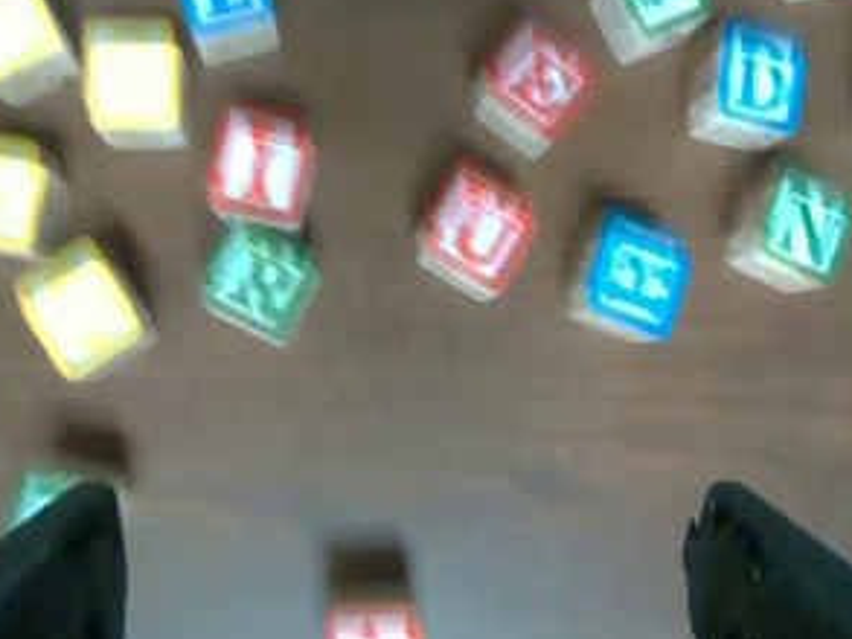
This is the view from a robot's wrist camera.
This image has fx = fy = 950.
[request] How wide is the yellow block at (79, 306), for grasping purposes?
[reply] about 3.1 cm
